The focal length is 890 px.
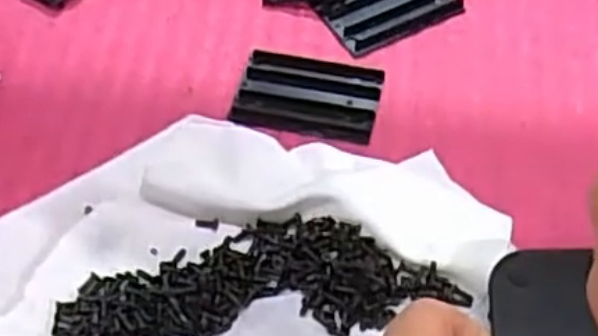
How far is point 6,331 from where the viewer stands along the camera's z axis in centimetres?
28.4

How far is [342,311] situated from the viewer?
28.2 centimetres

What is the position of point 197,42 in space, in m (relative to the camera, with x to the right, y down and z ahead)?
(-0.041, -0.051, 0.365)

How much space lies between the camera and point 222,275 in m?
0.29

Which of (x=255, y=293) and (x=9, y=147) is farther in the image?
(x=9, y=147)

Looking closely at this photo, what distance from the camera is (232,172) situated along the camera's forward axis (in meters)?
0.32

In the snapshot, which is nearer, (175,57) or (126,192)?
(126,192)

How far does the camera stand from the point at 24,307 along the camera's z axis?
289 millimetres

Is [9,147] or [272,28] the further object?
[272,28]

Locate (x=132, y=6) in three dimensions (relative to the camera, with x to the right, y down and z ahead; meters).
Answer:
(-0.070, -0.068, 0.378)

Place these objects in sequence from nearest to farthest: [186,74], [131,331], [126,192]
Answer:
[131,331], [126,192], [186,74]

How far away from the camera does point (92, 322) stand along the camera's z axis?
0.28 meters

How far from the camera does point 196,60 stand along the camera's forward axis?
35.8 centimetres

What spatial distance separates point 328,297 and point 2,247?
11.1 centimetres

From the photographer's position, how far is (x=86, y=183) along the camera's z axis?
12.51 inches

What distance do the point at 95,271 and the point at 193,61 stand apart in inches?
4.00

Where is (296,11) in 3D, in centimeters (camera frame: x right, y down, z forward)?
(-0.1, -6.5, 37.4)

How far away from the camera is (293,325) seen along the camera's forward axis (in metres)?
0.28

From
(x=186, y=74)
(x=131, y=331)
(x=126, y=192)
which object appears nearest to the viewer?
(x=131, y=331)

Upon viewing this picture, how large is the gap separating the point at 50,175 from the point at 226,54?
84 millimetres

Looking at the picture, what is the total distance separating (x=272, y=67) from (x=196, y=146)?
0.05 metres

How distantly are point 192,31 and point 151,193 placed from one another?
9.0 cm

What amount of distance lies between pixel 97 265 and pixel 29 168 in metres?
0.05
